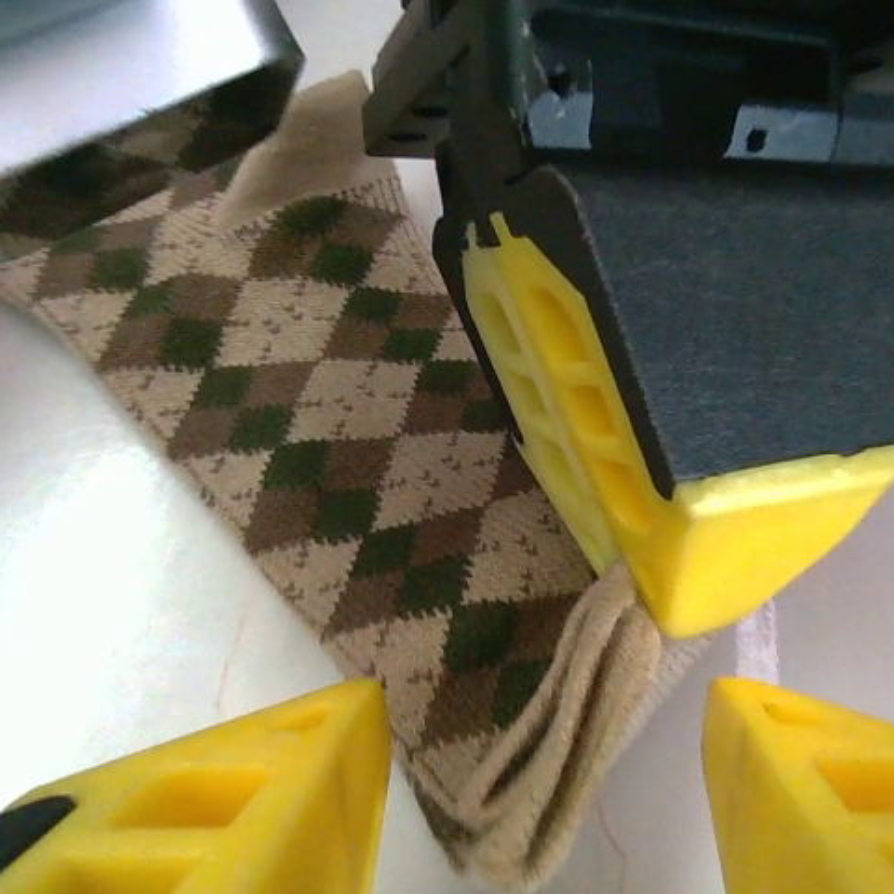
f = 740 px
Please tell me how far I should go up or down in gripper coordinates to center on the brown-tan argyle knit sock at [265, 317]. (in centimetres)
It's 2.4 centimetres up in the gripper's frame.
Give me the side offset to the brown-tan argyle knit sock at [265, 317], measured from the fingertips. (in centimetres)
Looks like 6.6 centimetres to the left.
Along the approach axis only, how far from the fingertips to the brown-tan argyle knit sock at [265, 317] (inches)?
3.9 inches forward.
